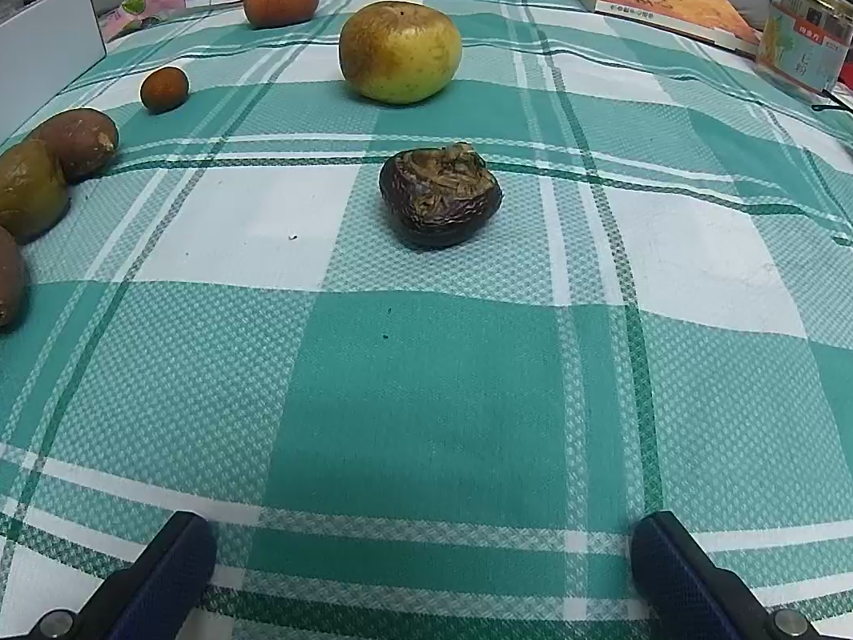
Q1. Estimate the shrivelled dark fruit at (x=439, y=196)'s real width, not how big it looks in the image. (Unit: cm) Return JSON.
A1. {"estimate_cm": 3.7}

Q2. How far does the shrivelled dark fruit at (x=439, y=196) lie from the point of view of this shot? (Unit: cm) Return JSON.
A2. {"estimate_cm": 15.2}

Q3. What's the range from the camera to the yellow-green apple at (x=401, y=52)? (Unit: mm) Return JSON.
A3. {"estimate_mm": 198}

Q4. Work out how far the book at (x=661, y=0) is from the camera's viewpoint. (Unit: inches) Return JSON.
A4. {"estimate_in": 15.1}

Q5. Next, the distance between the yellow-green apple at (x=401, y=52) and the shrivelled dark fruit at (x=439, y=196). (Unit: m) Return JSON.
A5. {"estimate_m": 0.107}

